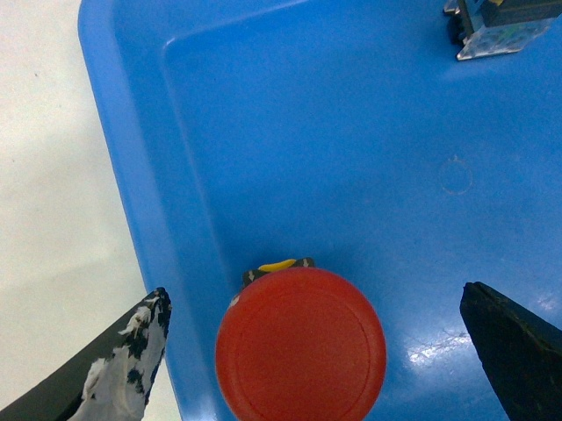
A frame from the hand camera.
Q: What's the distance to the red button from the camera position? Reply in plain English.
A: The red button has a depth from the camera of 8 cm.
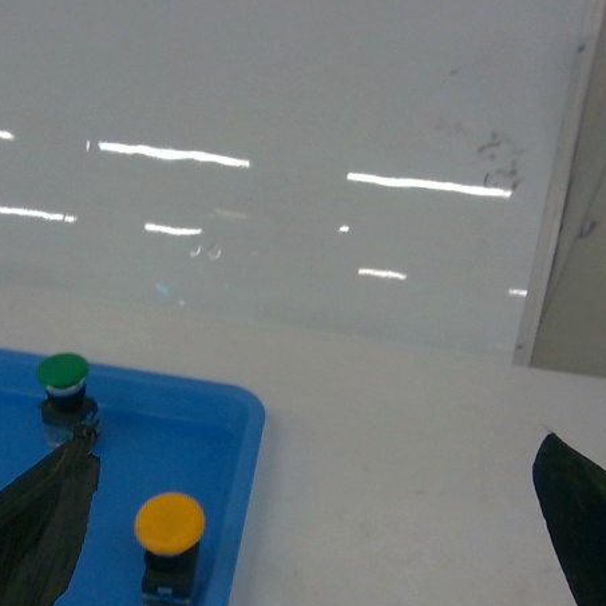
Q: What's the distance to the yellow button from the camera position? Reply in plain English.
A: The yellow button has a depth from the camera of 30 cm.
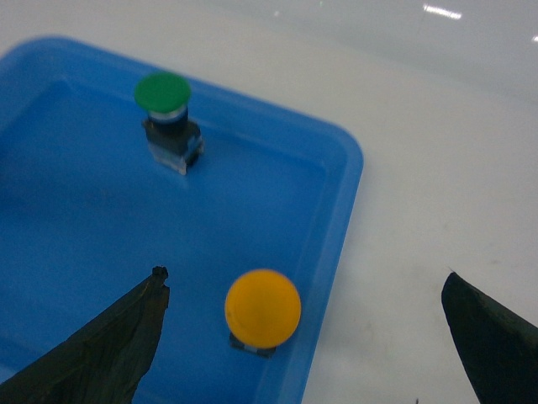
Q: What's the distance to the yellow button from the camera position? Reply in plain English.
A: The yellow button has a depth from the camera of 17 cm.
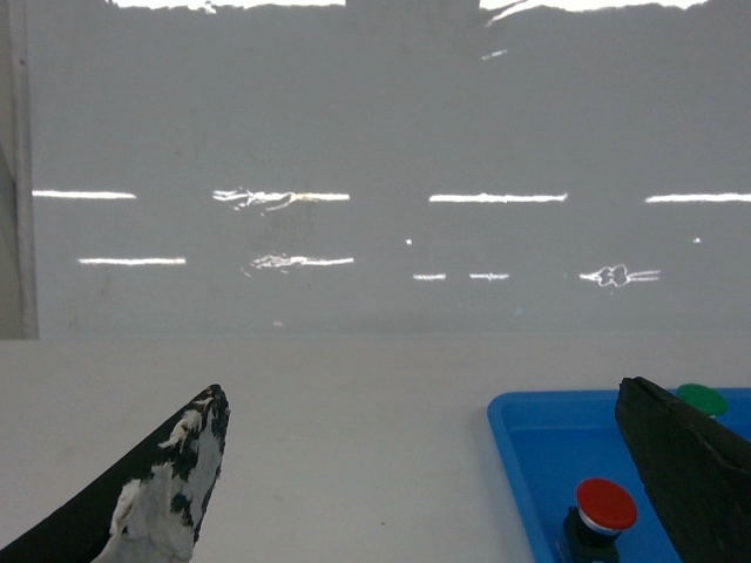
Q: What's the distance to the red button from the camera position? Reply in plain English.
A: The red button has a depth from the camera of 31 cm.
